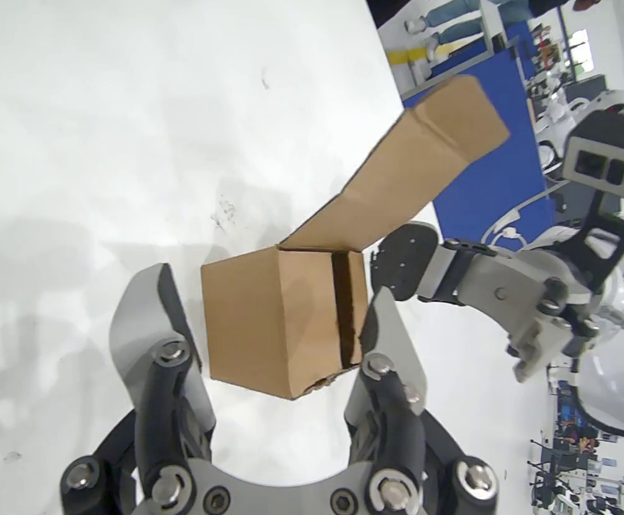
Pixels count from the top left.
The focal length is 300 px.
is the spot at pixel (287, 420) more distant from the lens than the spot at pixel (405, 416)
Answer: yes
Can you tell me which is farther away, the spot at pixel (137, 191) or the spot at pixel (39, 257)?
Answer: the spot at pixel (137, 191)
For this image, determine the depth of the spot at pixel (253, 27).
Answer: approx. 28.3cm
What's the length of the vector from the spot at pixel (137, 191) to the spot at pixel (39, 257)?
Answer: approx. 6.7cm
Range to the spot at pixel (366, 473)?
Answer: approx. 6.0cm
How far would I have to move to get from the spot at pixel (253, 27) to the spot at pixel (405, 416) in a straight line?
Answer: approx. 33.3cm
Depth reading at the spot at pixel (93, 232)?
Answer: approx. 15.6cm
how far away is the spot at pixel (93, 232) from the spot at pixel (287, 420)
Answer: approx. 20.5cm
